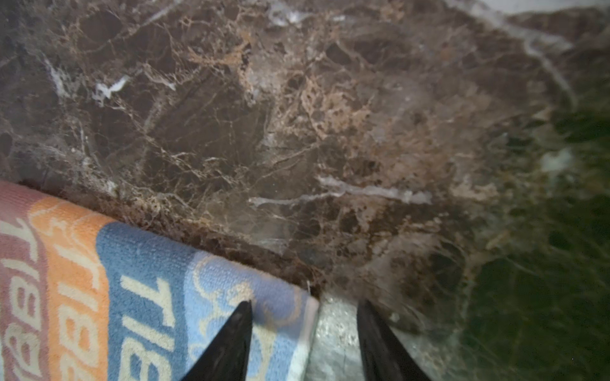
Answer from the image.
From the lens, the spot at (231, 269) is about 10.4 centimeters away.
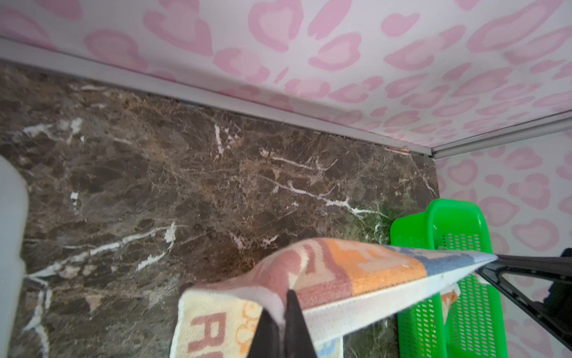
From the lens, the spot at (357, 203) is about 42.6 centimeters away.
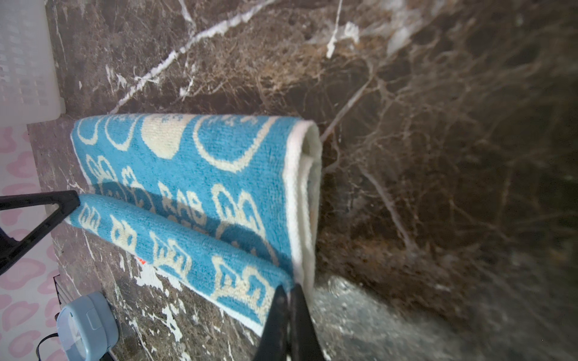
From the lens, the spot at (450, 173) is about 7.4 centimeters away.
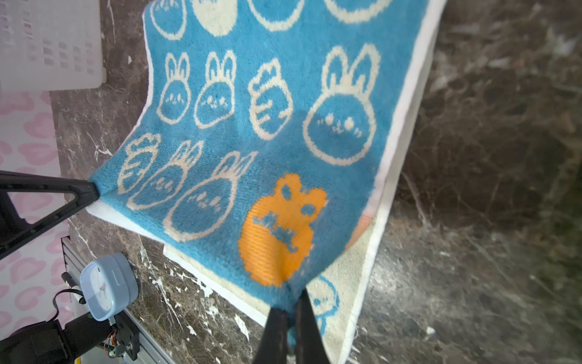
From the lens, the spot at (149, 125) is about 21.2 centimeters away.
